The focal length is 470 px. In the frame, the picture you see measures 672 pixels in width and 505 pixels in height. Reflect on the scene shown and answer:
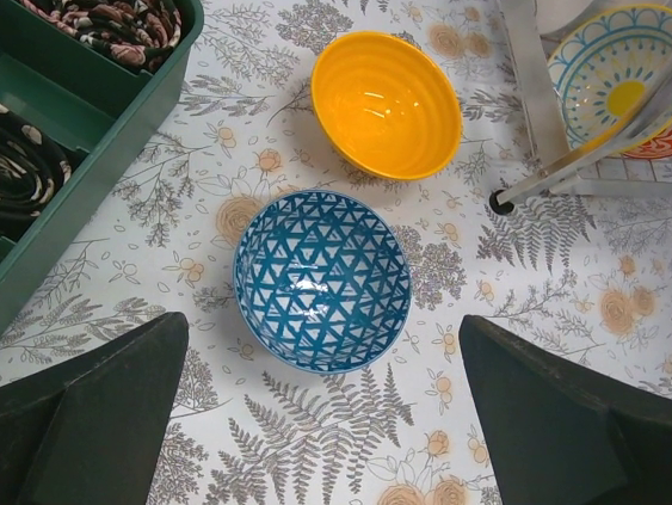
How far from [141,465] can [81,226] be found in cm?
22.5

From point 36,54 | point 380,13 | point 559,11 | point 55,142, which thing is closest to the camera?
point 55,142

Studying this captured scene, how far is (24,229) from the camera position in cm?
23.4

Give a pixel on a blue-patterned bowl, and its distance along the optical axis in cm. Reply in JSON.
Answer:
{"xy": [322, 279], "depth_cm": 34.1}

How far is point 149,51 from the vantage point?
273 mm

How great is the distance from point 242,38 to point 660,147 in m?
0.367

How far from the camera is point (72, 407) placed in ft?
0.267

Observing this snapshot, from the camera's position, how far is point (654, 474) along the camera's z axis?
6.2 centimetres

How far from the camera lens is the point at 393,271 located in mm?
320

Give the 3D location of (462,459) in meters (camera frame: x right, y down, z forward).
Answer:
(0.097, 0.158, 0.353)

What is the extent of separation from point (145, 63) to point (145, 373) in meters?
0.226

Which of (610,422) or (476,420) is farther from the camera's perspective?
(476,420)

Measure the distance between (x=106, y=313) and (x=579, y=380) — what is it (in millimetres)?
280

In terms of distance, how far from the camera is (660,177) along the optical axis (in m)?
0.536

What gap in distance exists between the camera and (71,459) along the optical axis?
0.265ft

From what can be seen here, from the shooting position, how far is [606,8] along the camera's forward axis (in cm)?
39.8

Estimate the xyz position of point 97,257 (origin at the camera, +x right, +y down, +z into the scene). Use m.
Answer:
(-0.156, 0.003, 0.301)

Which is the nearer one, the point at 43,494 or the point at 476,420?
the point at 43,494
